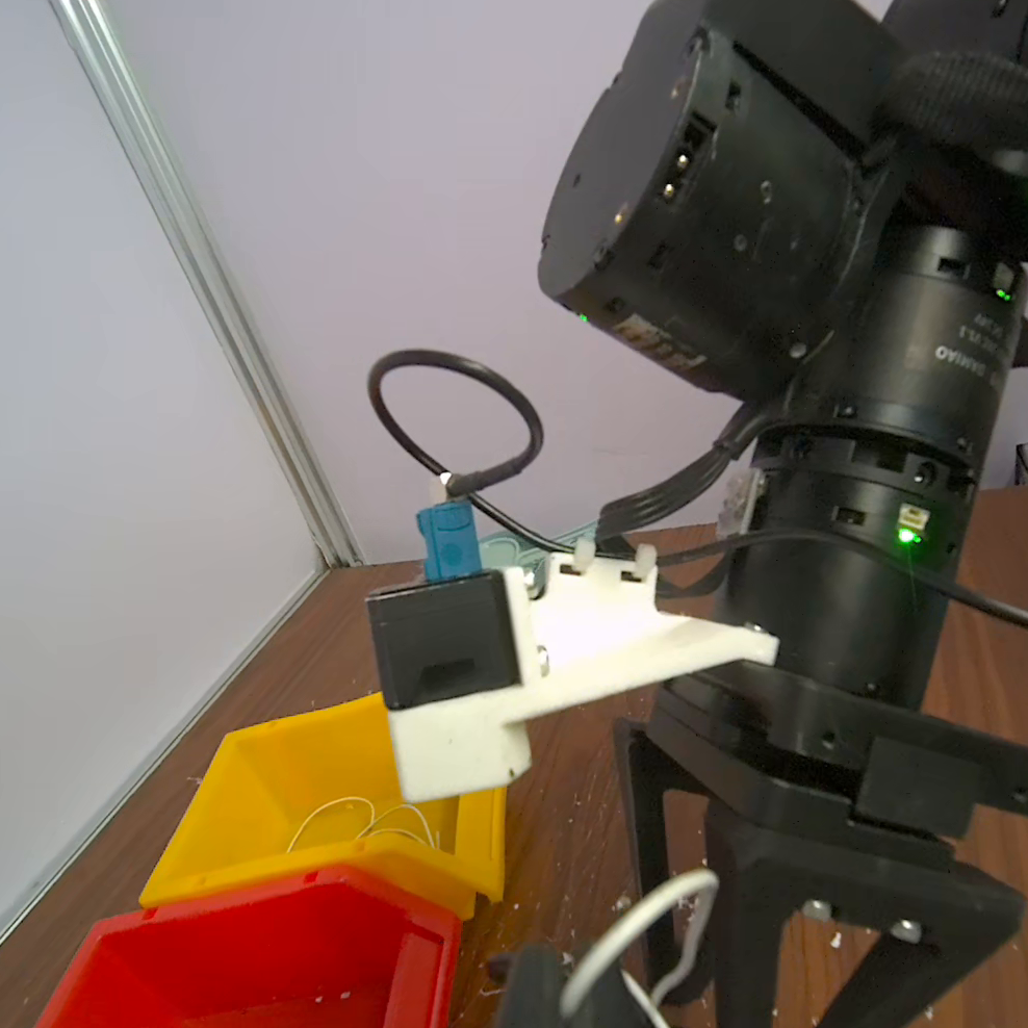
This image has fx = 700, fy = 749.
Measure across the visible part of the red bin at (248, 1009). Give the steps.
True size ~ 18.8 cm
Edges: (50, 999), (448, 999)
Size in the image = 448 - 50 = 398 px
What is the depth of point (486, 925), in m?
0.378
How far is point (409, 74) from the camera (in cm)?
56.1
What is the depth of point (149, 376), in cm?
65.4
